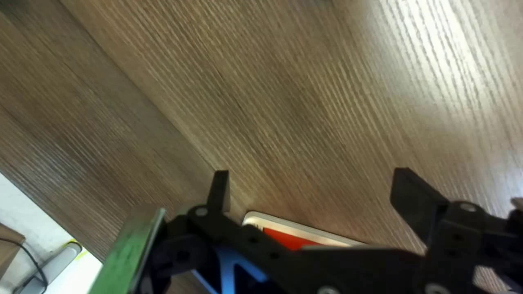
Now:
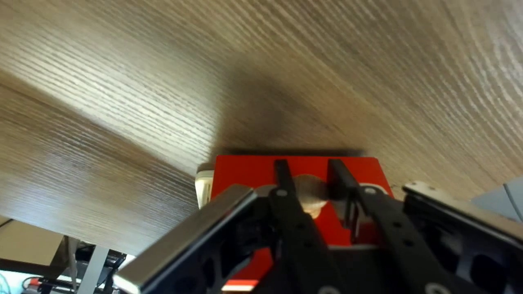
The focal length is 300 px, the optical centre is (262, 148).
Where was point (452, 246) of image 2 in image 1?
on the gripper
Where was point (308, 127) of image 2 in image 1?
[357, 195]
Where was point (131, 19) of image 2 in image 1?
[268, 76]
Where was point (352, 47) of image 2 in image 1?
[410, 141]
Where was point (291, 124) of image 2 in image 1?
[345, 188]
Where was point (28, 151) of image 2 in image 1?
[115, 150]
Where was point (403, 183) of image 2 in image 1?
hidden
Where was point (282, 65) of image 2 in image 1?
[357, 139]
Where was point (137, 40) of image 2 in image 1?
[264, 91]
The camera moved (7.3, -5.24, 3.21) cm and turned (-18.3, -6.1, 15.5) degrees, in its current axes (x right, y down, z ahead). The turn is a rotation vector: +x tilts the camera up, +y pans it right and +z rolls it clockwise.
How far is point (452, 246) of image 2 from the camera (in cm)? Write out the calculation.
Match in image 1: it moves with the camera, so can't triangulate
Estimated depth ≈ 10.3 cm
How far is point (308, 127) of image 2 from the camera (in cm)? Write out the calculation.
Match in image 1: (357, 195)
Lens distortion: small
Corrected for the turn = (357, 195) rotated by (18.3, 6.1, -15.5) degrees = (392, 66)
Disparity in x = 392 - 308 = 84 px
Pixels from centre = 392 - 262 = 130 px
Depth = (focal length · move right - pixels from centre · move ahead) / disparity = (300 · 7.3 - 130 · 3.21) / 84 = (2190 - 417.3) / 84 = 1772.7 / 84 = 21.1 cm
